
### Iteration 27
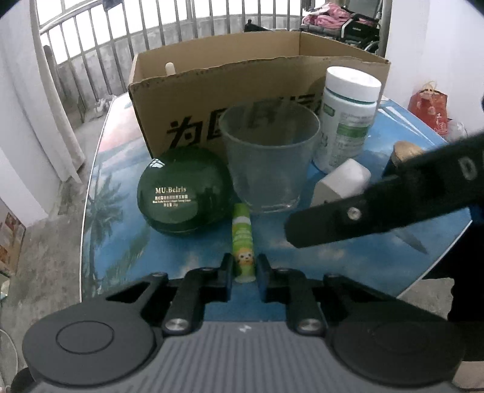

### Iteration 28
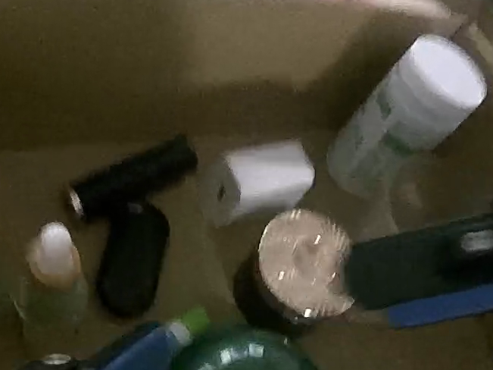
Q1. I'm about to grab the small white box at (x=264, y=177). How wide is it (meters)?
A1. 0.039 metres

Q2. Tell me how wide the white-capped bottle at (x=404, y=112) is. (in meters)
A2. 0.053 metres

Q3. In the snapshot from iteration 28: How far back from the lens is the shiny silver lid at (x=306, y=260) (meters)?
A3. 0.298 metres

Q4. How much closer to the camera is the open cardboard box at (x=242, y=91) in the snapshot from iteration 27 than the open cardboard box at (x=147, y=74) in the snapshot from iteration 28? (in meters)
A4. 0.106 metres

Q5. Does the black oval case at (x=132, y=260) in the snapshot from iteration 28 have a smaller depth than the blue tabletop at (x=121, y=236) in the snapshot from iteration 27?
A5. no

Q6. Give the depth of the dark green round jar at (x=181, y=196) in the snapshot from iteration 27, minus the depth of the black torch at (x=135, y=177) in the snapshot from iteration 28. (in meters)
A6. -0.151 metres

